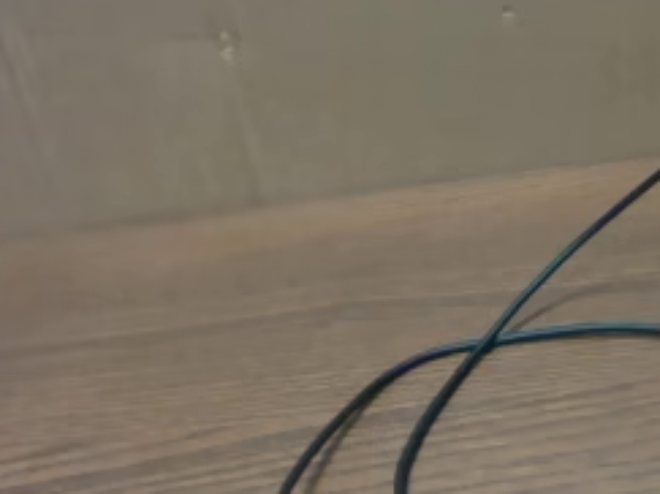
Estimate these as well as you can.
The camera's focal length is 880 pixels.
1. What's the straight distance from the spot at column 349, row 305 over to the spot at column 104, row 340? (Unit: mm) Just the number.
144
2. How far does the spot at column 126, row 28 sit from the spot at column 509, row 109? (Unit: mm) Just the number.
265
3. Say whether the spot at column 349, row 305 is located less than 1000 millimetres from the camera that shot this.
Yes.
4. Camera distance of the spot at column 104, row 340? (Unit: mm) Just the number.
542
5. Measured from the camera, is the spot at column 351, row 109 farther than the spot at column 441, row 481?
Yes.
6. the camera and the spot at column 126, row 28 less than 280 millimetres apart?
No.
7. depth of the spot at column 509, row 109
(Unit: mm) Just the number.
608
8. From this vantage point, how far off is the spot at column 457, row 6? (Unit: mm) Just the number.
582
